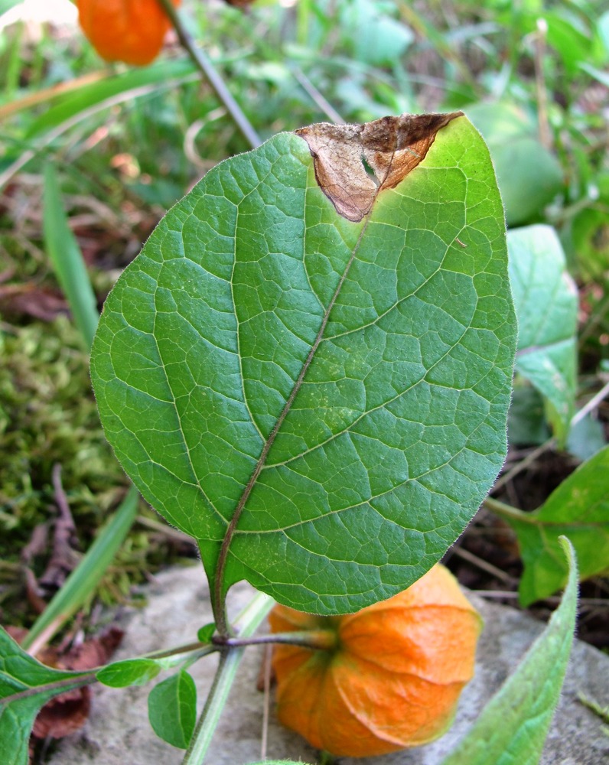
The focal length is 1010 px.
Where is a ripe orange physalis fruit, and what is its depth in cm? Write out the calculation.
Location: (379, 670)
Edge pixels: (280, 717), (480, 621)
Span in pixels = √((480 - 280)² + (717 - 621)²) = 222 px
Real span ≈ 4.4 cm
Distance = focal length × real span / span in pixels = 1010 × 4.4 / 222 = 20.0 cm
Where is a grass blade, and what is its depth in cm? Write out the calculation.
Location: (67, 258)
Edge pixels: (46, 166), (90, 346)
Span in pixels = √((90 - 46)² + (346 - 166)²) = 185 px
Real span ≈ 5.6 cm
Distance = focal length × real span / span in pixels = 1010 × 5.6 / 185 = 30.6 cm
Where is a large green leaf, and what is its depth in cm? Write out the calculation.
Location: (317, 369)
Edge pixels: (249, 580), (455, 121)
Span in pixels = √((455 - 249)² + (580 - 121)²) = 503 px
Real span ≈ 8.3 cm
Distance = focal length × real span / span in pixels = 1010 × 8.3 / 503 = 16.7 cm
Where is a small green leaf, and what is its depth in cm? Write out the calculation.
Location: (545, 319)
Edge pixels: (532, 226), (562, 443)
Span in pixels = √((562 - 532)² + (443 - 226)²) = 219 px
Real span ≈ 5.4 cm
Distance = focal length × real span / span in pixels = 1010 × 5.4 / 219 = 24.9 cm
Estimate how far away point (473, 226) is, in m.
0.16
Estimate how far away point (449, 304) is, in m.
0.16
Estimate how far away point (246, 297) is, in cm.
16.5
